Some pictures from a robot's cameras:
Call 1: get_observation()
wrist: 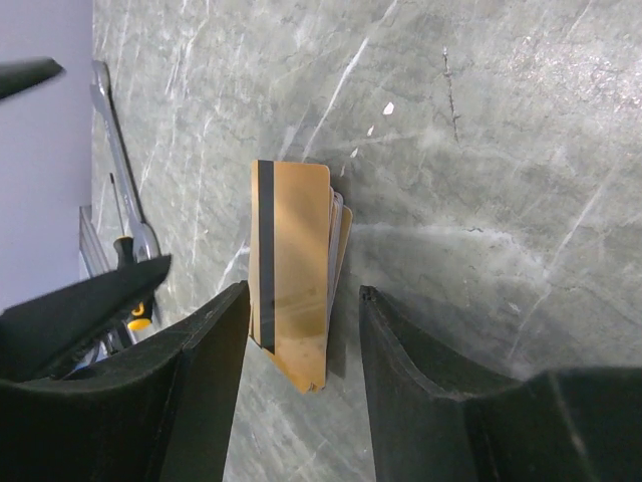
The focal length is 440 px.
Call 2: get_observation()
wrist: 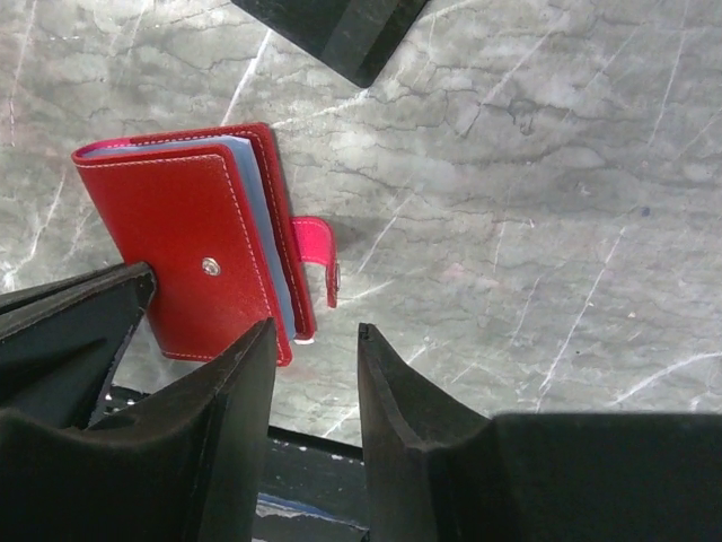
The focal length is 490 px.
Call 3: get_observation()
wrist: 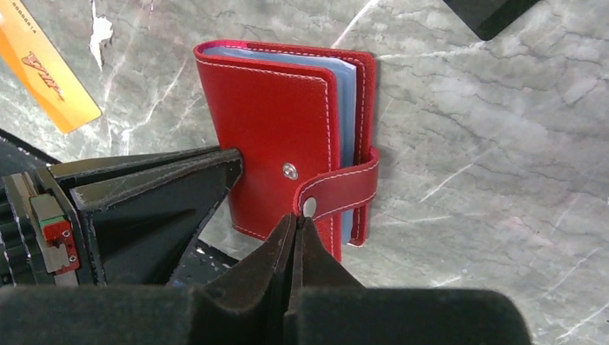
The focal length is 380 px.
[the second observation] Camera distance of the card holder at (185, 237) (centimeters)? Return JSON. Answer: {"result_cm": 19.2}
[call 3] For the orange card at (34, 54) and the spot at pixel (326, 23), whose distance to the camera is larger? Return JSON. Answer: {"result": "orange card at (34, 54)"}
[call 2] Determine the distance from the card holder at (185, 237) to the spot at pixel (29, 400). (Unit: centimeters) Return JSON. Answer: {"result_cm": 8.1}
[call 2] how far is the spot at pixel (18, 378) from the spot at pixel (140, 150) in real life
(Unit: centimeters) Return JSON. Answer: {"result_cm": 9.2}
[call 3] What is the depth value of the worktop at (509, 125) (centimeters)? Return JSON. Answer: {"result_cm": 14.3}
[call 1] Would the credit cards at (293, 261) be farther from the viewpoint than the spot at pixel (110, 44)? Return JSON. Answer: {"result": false}
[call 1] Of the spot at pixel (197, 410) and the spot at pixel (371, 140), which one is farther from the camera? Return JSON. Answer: {"result": "spot at pixel (371, 140)"}
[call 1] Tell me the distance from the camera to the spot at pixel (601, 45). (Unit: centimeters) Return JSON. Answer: {"result_cm": 8.9}
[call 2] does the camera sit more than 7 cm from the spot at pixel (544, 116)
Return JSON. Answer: {"result": true}
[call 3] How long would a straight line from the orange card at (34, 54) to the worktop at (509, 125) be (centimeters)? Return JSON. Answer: {"result_cm": 26.5}
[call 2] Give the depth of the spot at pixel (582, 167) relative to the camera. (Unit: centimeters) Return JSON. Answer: {"result_cm": 17.9}
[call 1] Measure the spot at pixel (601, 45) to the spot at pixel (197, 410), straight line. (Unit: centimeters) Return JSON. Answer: {"result_cm": 11.0}
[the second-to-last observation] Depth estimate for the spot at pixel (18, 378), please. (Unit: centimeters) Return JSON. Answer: {"result_cm": 16.4}
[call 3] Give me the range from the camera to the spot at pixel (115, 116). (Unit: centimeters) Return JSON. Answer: {"result_cm": 23.5}
